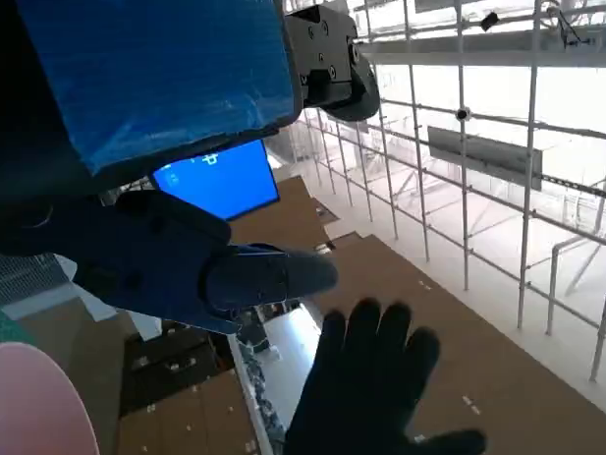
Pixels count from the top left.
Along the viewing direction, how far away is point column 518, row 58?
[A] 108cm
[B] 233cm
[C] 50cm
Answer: B
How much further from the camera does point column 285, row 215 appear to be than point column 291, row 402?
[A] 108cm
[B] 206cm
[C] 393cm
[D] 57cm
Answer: D
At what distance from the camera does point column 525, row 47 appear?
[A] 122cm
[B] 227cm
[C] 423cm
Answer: B
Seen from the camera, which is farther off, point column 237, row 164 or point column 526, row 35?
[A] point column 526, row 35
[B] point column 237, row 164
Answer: A
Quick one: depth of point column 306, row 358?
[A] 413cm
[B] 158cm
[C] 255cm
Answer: C
